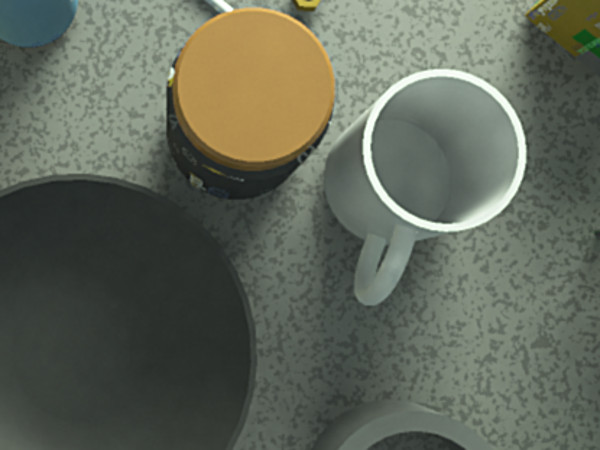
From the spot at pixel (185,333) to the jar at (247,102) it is 14.1 centimetres.
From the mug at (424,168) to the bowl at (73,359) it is 21.4 centimetres.
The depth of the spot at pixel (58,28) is 44.3 centimetres.
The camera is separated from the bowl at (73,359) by 44.2 centimetres.
